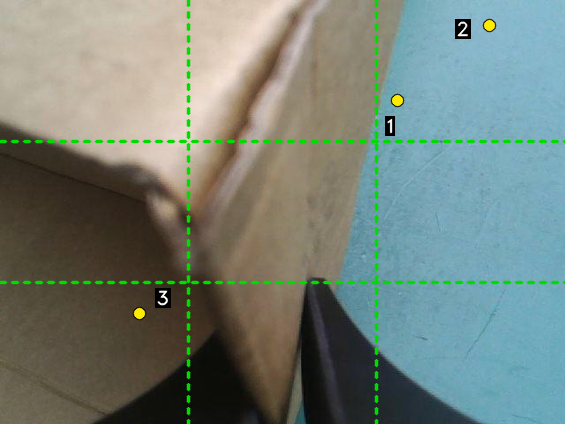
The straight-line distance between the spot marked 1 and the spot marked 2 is 10 cm.
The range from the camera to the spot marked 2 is 33 cm.
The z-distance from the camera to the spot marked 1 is 29 cm.
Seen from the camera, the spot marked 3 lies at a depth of 23 cm.
